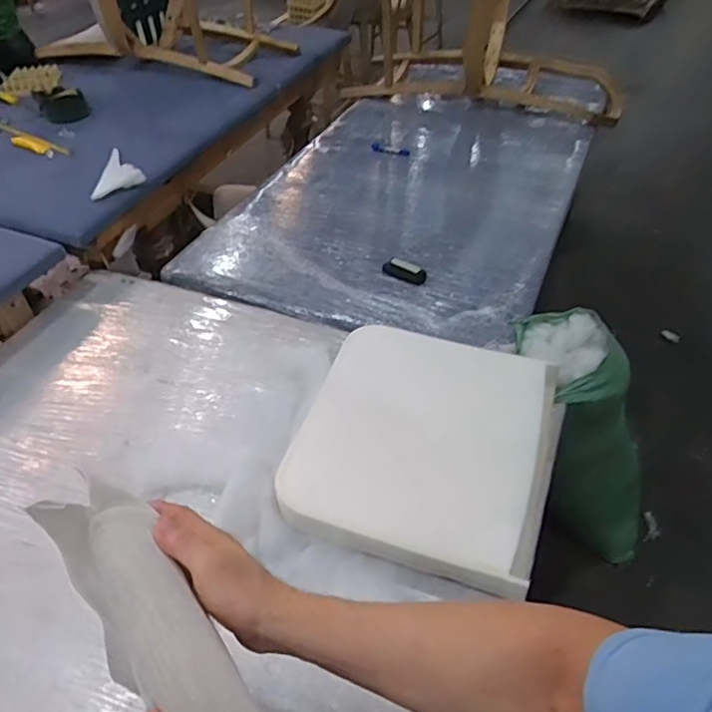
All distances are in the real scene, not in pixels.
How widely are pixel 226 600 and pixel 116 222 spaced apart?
1299mm

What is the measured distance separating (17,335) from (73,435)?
0.391 m

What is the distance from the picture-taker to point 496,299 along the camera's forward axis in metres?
1.341

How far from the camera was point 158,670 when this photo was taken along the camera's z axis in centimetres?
39.5

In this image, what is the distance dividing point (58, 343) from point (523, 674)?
121.2 cm

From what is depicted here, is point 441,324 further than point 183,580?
Yes

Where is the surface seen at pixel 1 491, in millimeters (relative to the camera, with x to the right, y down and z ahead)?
(-626, 239, 1011)

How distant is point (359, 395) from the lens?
40.95 inches

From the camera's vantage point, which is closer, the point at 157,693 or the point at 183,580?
the point at 157,693

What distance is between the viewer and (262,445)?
107.0 cm

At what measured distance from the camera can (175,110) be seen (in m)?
1.894

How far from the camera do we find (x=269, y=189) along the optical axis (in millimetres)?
1848

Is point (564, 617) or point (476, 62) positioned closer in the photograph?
point (564, 617)

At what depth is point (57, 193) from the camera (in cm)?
150.8

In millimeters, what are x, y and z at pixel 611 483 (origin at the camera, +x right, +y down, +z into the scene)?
(627, 311, 1401)

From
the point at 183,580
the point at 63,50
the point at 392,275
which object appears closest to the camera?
the point at 183,580

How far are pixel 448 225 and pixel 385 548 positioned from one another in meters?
0.970

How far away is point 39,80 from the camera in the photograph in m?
2.043

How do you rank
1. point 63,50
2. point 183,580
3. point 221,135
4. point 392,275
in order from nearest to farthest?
1. point 183,580
2. point 392,275
3. point 221,135
4. point 63,50

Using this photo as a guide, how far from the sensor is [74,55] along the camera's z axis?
7.431ft

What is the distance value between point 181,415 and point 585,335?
847 mm

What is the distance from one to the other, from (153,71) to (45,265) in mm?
1190

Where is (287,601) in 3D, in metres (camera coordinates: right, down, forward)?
(-0.054, 0.195, 0.453)
